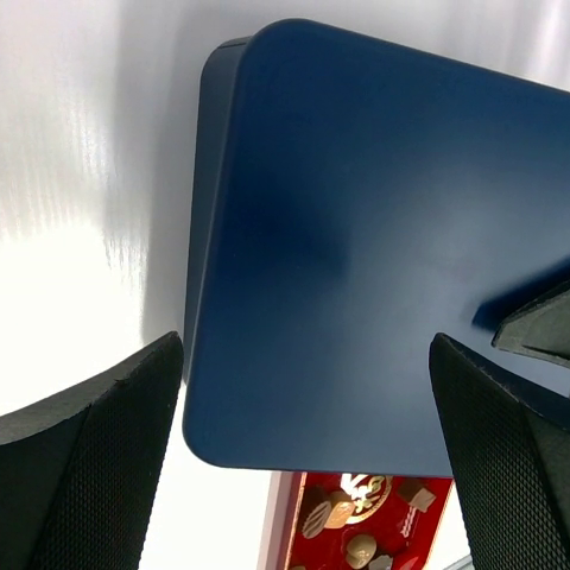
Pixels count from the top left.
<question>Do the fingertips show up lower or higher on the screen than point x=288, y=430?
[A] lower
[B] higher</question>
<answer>B</answer>
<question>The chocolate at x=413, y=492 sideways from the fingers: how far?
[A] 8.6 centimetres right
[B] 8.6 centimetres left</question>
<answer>A</answer>
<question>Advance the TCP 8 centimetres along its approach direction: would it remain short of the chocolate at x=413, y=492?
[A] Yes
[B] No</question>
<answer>B</answer>
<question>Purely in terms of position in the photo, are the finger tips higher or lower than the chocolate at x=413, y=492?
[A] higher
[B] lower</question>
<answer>A</answer>
